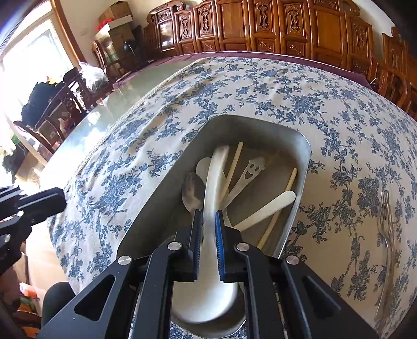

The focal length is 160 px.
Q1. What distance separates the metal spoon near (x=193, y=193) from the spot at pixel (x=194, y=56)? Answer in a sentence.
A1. The metal spoon near (x=193, y=193) and the spot at pixel (x=194, y=56) sit about 1313mm from each other.

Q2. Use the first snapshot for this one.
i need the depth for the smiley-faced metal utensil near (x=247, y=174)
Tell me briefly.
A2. The depth of the smiley-faced metal utensil near (x=247, y=174) is 190mm.

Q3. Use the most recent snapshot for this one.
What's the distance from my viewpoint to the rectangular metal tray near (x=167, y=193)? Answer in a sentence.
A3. The rectangular metal tray near (x=167, y=193) is at a depth of 162mm.

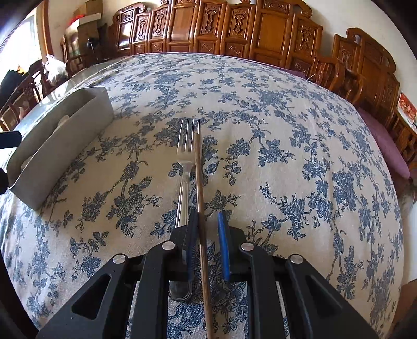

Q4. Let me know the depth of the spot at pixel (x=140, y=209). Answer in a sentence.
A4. The camera is separated from the spot at pixel (x=140, y=209) by 133mm.

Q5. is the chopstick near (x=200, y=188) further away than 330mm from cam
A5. no

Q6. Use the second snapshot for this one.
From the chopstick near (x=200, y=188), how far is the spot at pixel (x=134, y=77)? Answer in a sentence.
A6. The chopstick near (x=200, y=188) and the spot at pixel (x=134, y=77) sit about 387mm from each other.

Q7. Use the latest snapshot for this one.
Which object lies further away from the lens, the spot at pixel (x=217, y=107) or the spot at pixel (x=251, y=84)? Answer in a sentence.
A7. When the spot at pixel (x=217, y=107) and the spot at pixel (x=251, y=84) are compared by camera distance, the farther is the spot at pixel (x=251, y=84).

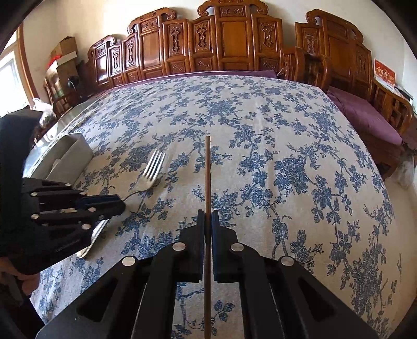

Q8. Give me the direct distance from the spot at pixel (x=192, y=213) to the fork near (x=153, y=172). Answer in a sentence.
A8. distance from the spot at pixel (x=192, y=213) to the fork near (x=153, y=172) is roughly 89mm

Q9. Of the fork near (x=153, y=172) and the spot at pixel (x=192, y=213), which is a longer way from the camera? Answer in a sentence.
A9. Comparing how far the fork near (x=153, y=172) and the spot at pixel (x=192, y=213) are from the camera, the farther is the fork near (x=153, y=172).

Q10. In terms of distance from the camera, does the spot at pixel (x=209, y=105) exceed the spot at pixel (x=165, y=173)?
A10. yes

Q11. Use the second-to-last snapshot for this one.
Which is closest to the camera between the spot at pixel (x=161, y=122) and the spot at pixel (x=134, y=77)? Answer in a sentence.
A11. Of the spot at pixel (x=161, y=122) and the spot at pixel (x=134, y=77), the one in front from the camera's view is the spot at pixel (x=161, y=122).

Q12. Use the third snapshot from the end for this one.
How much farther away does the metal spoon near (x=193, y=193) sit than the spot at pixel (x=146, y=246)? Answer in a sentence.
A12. The extra depth of the metal spoon near (x=193, y=193) over the spot at pixel (x=146, y=246) is 31mm.

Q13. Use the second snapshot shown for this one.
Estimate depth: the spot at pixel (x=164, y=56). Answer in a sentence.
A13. The camera is separated from the spot at pixel (x=164, y=56) by 481mm.

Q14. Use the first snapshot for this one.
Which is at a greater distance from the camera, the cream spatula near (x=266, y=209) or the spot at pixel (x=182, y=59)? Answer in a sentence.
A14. Between the cream spatula near (x=266, y=209) and the spot at pixel (x=182, y=59), the one lying at greater depth is the spot at pixel (x=182, y=59).

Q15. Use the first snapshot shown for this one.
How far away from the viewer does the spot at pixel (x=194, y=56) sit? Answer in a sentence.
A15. The spot at pixel (x=194, y=56) lies at roughly 1036mm from the camera.

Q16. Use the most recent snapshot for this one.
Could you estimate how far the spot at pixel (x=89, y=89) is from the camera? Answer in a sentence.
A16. Seen from the camera, the spot at pixel (x=89, y=89) lies at a depth of 1384mm.

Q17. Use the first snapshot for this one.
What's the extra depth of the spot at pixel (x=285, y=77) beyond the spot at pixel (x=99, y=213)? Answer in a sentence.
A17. The spot at pixel (x=285, y=77) is more remote from the camera than the spot at pixel (x=99, y=213) by 118mm.

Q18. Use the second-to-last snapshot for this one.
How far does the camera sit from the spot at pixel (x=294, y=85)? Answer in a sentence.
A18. The estimated depth of the spot at pixel (x=294, y=85) from the camera is 342mm.

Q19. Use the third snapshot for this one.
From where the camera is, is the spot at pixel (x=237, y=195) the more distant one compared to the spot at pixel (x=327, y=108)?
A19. no

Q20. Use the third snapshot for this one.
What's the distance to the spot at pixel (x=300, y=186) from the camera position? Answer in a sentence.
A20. The estimated depth of the spot at pixel (x=300, y=186) from the camera is 173mm.

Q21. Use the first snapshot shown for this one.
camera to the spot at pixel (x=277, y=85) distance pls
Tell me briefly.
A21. The spot at pixel (x=277, y=85) sits 310mm from the camera.

